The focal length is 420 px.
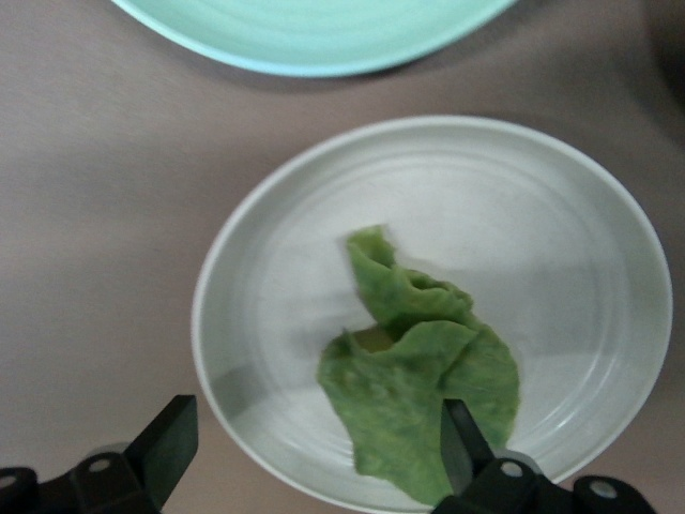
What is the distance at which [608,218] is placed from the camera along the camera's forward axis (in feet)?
0.523

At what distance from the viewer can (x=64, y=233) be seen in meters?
0.188

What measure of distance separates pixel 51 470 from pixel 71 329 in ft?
0.352

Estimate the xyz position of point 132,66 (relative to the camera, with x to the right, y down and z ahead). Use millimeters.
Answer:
(-83, -75, 159)

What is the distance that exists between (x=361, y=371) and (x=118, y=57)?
0.539 feet

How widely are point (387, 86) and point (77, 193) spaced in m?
0.140

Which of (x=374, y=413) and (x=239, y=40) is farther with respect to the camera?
(x=374, y=413)

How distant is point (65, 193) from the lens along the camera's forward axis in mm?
180

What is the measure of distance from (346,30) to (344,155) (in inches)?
1.64

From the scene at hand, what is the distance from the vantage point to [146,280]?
0.195 metres

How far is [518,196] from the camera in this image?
164mm

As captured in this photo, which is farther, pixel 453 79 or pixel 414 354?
pixel 414 354

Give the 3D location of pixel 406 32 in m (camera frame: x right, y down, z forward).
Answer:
(0.020, -0.076, 0.137)

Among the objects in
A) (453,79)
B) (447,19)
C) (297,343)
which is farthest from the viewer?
(297,343)

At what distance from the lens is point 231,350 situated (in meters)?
0.193

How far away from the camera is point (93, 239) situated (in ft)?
0.617

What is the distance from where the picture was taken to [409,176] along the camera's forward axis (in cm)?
16.3
